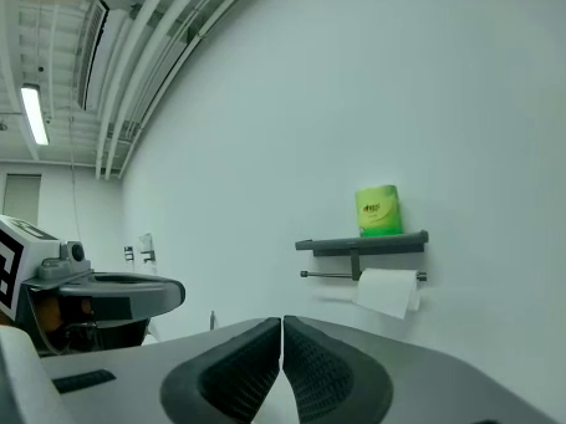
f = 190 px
Does the photo show a paper roll?
yes

How wide is the green pack, so I know how far to open the claw in cm?
Looks like 8.7 centimeters.

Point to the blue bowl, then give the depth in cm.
This photo doesn't show any blue bowl.

At which pixel can you see the holder, and how far away, in cm?
(361,244), 35.9 centimeters

